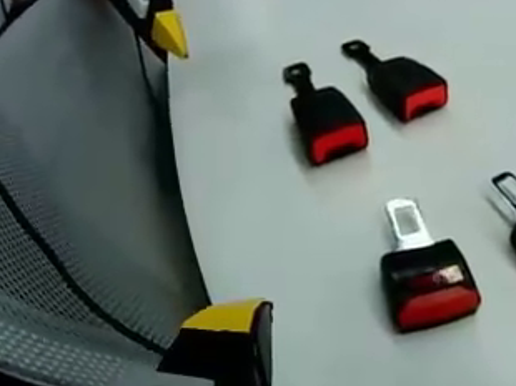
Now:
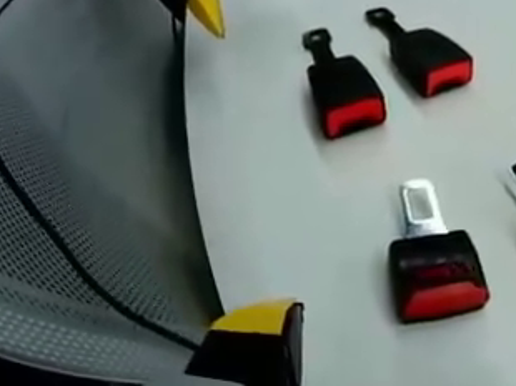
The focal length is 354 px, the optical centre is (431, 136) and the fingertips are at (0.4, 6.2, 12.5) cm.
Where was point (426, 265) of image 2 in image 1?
[417, 275]
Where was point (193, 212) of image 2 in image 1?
[187, 240]
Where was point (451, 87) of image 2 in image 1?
[429, 110]
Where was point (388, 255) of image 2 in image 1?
[380, 269]
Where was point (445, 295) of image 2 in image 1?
[438, 302]
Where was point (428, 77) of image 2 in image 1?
[406, 102]
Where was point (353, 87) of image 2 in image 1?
[335, 115]
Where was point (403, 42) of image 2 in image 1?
[379, 71]
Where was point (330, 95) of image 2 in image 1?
[313, 125]
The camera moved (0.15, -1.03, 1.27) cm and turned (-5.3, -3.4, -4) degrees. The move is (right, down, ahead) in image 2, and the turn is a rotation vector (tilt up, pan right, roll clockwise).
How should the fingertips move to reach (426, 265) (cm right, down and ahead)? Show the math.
In image 1: (417, 275)
Lens distortion: small
With the camera's turn undone = (417, 275) rotated by (5.3, 3.4, 4) degrees = (430, 238)
Parallax in y = 238 - 265 = -27 px
Pixels from centre = 238 - 136 = 102 px
Depth = (focal length * move down - pixels from centre * move ahead) / parallax = (354 * (-1.03) - 102 * 1.27) / (-27) = (-364.62 - 129.54) / (-27) = -494.16 / (-27) = 18.3 cm
Right of the camera: about -0.3 cm
Down from the camera: about 7.0 cm
From the fingertips = (right, down, depth) - fingertips = (-0.3, 7.0, 18.3) - (0.4, 6.2, 12.5) = (-0.7, 0.8, 5.8) cm
Would closing now pinch that exact spot? no
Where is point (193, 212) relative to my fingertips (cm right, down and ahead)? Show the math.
In image 1: (187, 240)
Lens distortion: too large to triangulate
Estimated depth: about 22.9 cm
Right of the camera: about -18.8 cm
Down from the camera: about 5.9 cm
From the fingertips = (right, down, depth) - fingertips = (-18.8, 5.9, 22.9) - (0.4, 6.2, 12.5) = (-19.2, -0.3, 10.4) cm
Would closing now pinch that exact spot? no
